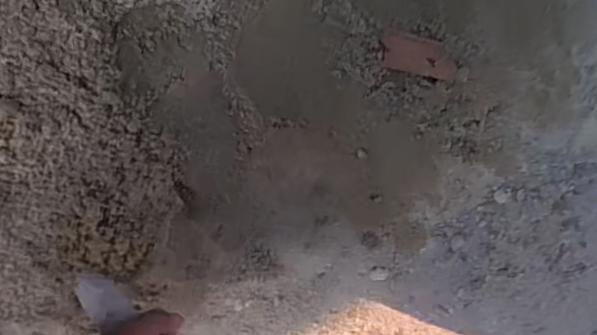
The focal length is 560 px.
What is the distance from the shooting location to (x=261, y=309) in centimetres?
63.8

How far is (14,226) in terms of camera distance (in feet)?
1.69

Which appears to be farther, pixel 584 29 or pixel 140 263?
pixel 584 29

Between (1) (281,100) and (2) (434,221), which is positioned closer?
(1) (281,100)

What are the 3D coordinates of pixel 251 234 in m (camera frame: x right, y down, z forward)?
(-0.052, 0.074, 0.616)

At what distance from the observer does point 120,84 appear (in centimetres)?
51.9

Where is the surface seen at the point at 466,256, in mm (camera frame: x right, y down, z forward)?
(200, 106, 663)

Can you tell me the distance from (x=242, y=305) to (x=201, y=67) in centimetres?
26.7

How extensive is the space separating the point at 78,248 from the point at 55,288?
45 mm

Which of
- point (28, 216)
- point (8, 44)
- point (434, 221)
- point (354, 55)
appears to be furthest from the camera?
point (434, 221)

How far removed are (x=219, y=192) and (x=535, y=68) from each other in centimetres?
37.8

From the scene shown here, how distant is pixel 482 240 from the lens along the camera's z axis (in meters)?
0.66

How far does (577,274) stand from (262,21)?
481 mm

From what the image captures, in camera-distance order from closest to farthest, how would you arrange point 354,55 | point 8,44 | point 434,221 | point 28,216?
point 8,44
point 28,216
point 354,55
point 434,221

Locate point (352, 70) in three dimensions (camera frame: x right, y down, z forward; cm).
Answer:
(5.7, -10.2, 58.7)

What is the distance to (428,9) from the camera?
588 millimetres

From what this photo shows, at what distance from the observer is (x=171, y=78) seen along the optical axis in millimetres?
562

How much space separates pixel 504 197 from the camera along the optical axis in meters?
0.66

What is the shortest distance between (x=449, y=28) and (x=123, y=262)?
1.341ft

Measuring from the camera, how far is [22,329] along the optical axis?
0.53 m

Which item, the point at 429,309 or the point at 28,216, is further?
the point at 429,309

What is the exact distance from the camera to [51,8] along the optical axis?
1.555 ft

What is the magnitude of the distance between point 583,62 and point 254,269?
44.7 cm
